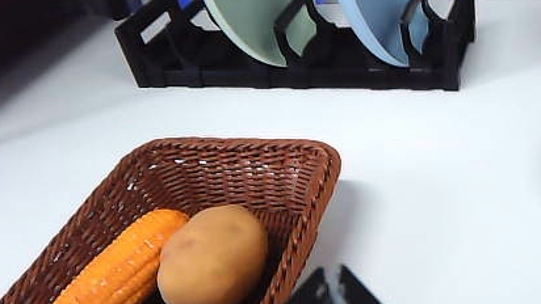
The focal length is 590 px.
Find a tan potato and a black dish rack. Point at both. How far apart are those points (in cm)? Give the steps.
Tan potato: at (214, 256), depth: about 38.3 cm
Black dish rack: at (188, 55), depth: about 72.4 cm
Offset in the image plane: about 21.9 cm
Depth offset = 72.4 - 38.3 = 34.1 cm
Total distance = sqrt(offset in the image plane^2 + depth offset^2) = sqrt(21.9^2 + 34.1^2) = 40.5 cm
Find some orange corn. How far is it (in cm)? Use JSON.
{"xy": [118, 278], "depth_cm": 40.1}
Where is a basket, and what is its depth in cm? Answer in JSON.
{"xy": [282, 180], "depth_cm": 48.1}
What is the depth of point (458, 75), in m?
0.60
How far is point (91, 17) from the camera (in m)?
0.97
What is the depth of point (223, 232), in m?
0.40
